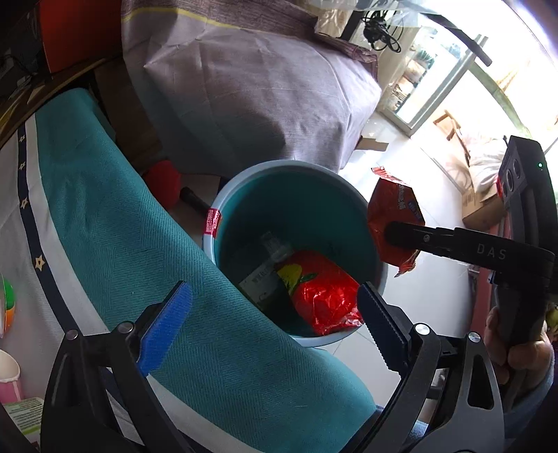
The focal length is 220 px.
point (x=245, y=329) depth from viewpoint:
14 cm
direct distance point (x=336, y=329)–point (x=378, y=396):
71 cm
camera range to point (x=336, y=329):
20 cm
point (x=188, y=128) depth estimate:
32 cm
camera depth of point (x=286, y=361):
14 cm
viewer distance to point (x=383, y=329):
8 cm
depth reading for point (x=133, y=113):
39 cm
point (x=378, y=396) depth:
54 cm
